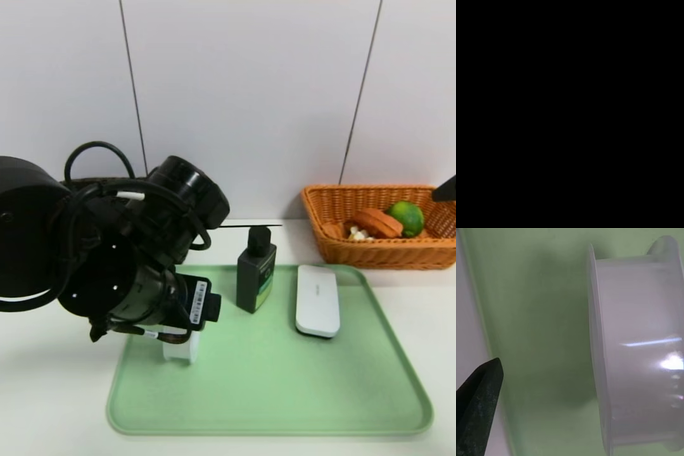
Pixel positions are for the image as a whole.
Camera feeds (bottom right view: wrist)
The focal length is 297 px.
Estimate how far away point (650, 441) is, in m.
0.126
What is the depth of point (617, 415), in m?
0.113
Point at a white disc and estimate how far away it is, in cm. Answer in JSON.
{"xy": [642, 349], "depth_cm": 10.6}
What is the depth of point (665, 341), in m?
0.106
